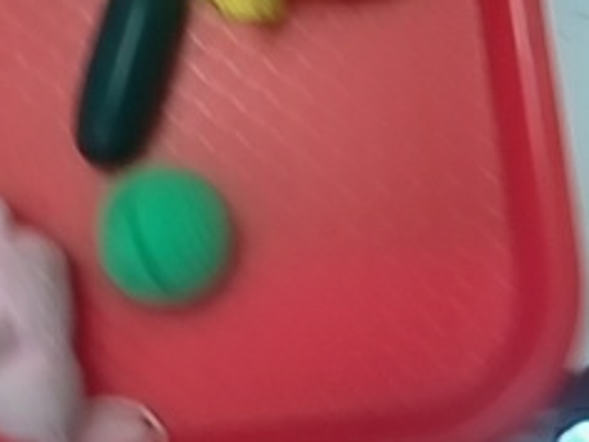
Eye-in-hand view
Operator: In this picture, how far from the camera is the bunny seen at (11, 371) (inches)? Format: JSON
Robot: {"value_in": 9.4}
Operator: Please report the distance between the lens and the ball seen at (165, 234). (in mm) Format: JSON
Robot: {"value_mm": 242}
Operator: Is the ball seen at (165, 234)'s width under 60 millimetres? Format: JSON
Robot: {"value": true}
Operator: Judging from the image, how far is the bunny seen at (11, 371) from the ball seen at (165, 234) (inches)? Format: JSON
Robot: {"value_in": 2.4}
